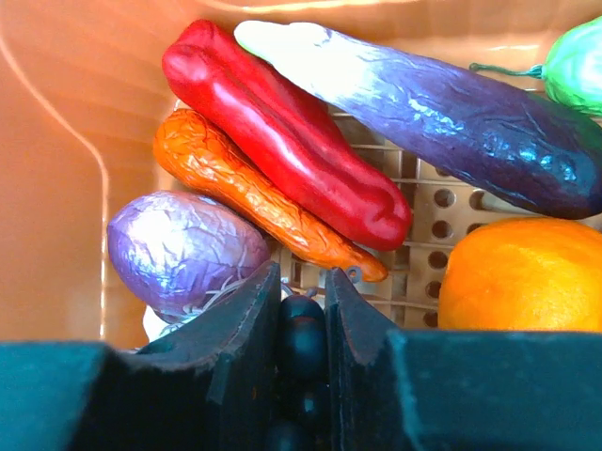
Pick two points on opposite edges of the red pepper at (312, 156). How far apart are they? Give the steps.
True size ≈ 13.6 cm
Edges: (179, 35), (403, 238)
Size in the image = sqrt((403 - 179)^2 + (238 - 35)^2) = 302 px
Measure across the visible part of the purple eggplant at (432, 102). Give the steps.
True size ≈ 3.8 cm
Edges: (412, 152), (448, 64)
Size in the image = sqrt((448 - 412)^2 + (152 - 64)^2) = 95 px
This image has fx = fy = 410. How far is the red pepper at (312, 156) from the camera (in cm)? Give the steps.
Distance from the camera = focal length * true size / size in the image = 410 * 13.6 / 302 = 18.5 cm
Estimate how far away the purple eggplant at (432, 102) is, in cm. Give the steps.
Distance from the camera = focal length * true size / size in the image = 410 * 3.8 / 95 = 16.4 cm
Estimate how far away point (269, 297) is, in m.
0.112
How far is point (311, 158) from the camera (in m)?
0.176
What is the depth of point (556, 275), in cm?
13.1
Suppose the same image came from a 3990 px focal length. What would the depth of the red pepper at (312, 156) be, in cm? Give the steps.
Distance from the camera = focal length * true size / size in the image = 3990 * 13.6 / 302 = 179.7 cm
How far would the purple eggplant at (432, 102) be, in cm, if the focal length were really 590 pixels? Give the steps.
Distance from the camera = focal length * true size / size in the image = 590 * 3.8 / 95 = 23.6 cm
